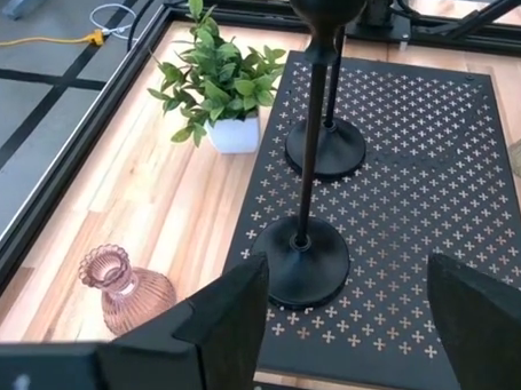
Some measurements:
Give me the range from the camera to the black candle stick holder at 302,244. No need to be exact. approximately 23 centimetres
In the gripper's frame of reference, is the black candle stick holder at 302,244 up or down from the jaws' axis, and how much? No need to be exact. down: 5 centimetres
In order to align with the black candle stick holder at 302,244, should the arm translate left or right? left
